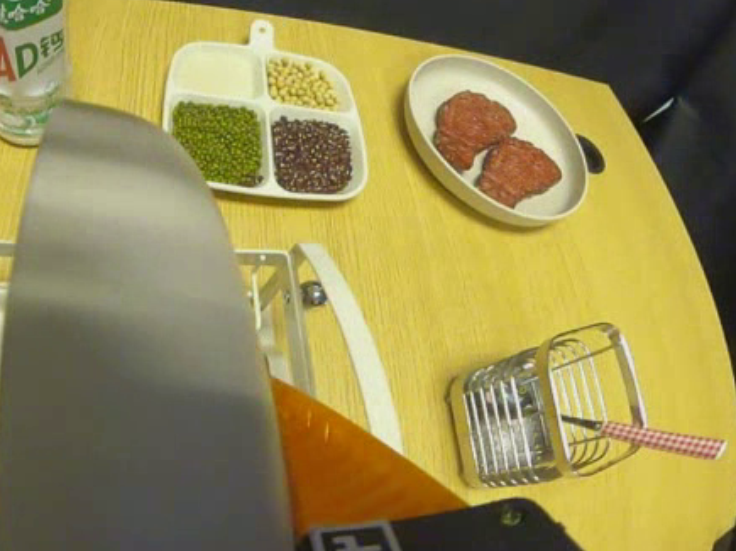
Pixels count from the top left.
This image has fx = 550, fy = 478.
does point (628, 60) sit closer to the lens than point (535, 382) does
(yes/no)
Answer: no
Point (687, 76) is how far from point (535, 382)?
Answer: 82.9 centimetres
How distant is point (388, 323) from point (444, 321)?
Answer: 4.7 centimetres
